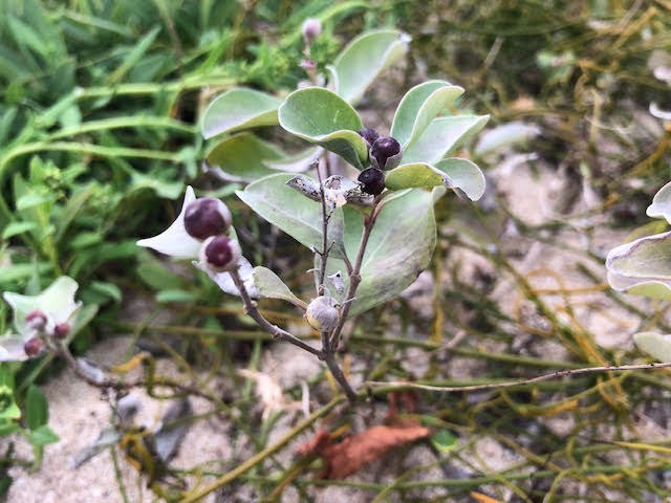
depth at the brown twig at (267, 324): 15 cm
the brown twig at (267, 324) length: 2 cm
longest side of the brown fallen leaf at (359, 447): 2 cm
